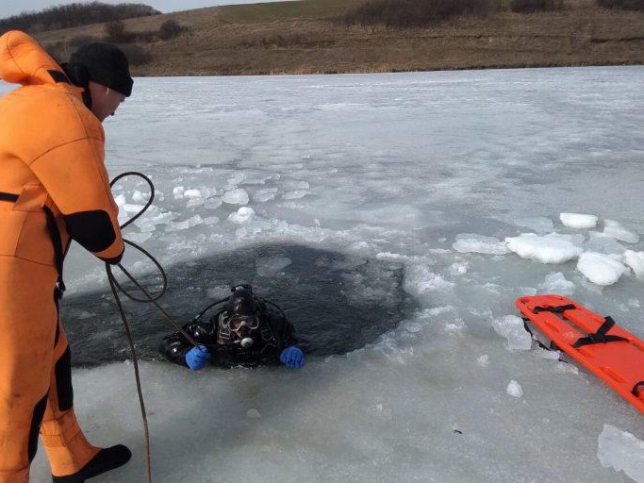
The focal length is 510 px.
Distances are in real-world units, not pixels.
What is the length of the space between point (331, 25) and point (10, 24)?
49.9 meters

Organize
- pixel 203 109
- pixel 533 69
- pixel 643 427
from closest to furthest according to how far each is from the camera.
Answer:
pixel 643 427, pixel 203 109, pixel 533 69

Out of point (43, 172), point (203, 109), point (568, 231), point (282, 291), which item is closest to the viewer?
point (43, 172)

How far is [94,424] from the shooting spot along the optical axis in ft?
7.21

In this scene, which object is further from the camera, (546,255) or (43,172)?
(546,255)

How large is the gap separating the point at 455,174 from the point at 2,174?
515 cm

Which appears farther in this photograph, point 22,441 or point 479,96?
point 479,96

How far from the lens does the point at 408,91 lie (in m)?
14.9

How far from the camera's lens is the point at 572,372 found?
253cm

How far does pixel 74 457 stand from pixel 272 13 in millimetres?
51159

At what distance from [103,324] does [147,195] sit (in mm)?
2538

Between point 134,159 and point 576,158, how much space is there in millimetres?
5820

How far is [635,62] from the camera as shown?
2788cm

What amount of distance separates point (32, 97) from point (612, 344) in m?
2.75

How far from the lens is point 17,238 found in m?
1.43

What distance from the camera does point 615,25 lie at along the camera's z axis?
1294 inches

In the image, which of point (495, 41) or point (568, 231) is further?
point (495, 41)

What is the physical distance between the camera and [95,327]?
115 inches

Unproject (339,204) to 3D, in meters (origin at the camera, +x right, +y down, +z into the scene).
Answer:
(0.17, -0.37, 4.99)

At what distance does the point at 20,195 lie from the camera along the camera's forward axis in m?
1.43

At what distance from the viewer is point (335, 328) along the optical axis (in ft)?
9.57

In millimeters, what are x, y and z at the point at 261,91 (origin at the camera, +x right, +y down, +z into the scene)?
(-1957, -4835, 16372)

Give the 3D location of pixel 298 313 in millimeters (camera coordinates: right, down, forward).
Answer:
(-144, 437, 3069)
